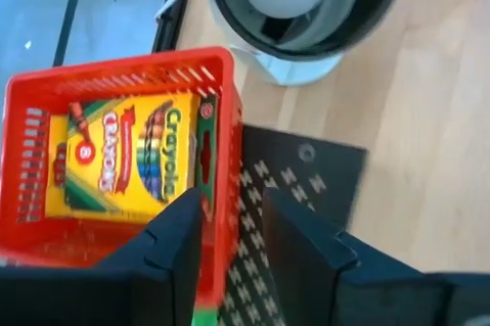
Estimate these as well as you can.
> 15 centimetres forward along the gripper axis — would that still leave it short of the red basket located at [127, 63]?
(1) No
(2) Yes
(1)
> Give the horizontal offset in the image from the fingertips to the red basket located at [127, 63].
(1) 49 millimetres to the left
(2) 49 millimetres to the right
(1)
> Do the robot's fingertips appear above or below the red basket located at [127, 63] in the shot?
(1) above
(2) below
(2)
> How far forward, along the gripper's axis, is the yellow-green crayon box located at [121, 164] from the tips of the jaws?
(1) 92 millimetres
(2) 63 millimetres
(1)
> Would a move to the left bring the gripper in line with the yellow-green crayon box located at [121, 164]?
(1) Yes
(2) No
(1)
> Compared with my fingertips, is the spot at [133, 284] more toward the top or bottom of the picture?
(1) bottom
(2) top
(1)
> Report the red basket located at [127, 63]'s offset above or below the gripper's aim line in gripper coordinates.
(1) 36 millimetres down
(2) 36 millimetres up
(2)
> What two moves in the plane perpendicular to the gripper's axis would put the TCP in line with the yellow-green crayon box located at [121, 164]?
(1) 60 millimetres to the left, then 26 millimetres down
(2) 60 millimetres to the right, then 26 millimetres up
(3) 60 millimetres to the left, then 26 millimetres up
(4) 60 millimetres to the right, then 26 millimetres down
(1)
